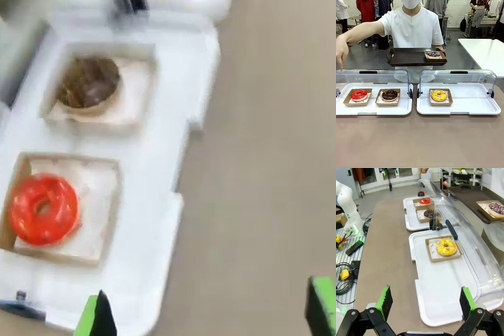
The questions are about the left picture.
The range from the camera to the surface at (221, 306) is 0.38 meters.
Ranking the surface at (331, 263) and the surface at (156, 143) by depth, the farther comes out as the surface at (156, 143).
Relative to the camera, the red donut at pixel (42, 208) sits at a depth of 0.41 meters.
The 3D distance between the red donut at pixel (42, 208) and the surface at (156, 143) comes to 0.16 meters.
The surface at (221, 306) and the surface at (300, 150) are 0.22 meters apart.
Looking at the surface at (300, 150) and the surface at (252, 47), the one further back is the surface at (252, 47).
